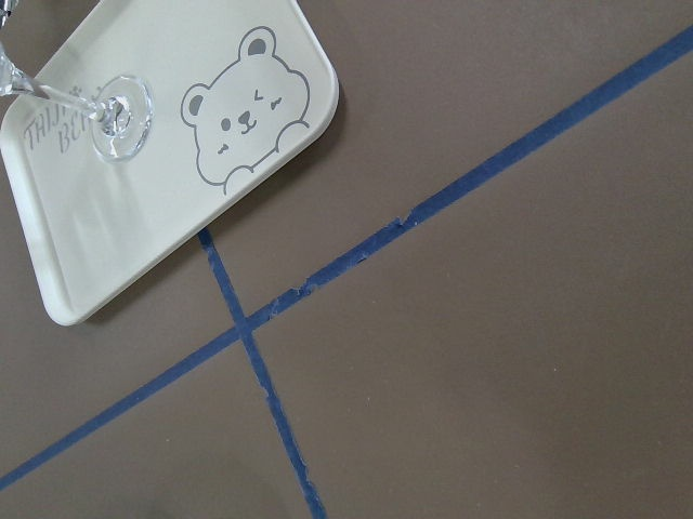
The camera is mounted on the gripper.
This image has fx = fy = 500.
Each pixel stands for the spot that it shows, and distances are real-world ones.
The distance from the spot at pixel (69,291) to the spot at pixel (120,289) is 7.0 cm.
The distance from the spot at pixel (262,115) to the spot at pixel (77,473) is 32.3 cm.
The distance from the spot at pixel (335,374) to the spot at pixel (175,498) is 16.1 cm.
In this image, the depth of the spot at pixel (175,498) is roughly 35.4 cm.
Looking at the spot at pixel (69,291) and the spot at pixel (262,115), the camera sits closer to the spot at pixel (262,115).
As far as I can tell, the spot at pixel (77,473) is 40.5 cm from the camera.
